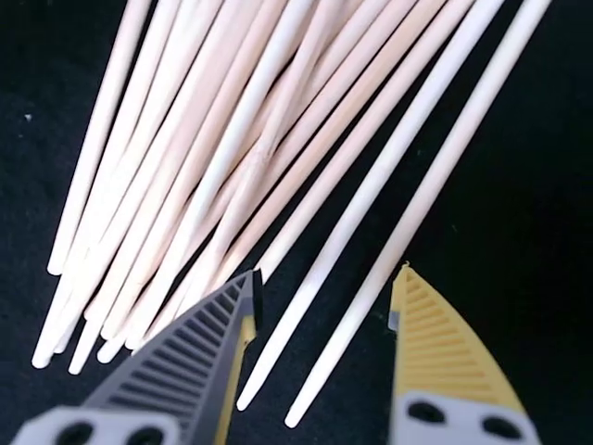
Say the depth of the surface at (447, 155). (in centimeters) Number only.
12.0
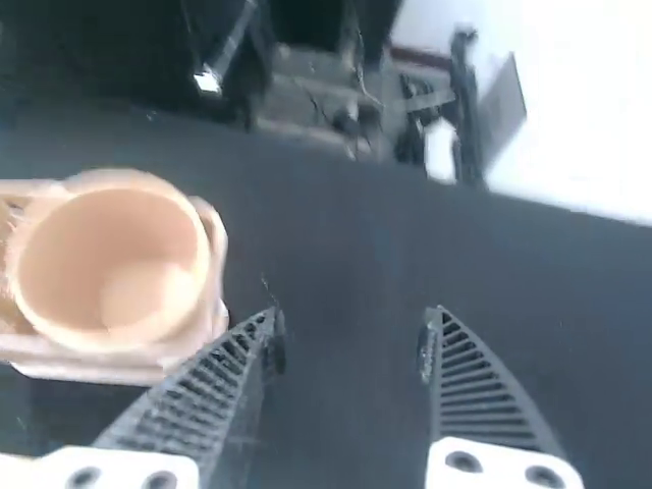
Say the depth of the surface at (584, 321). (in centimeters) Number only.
38.7
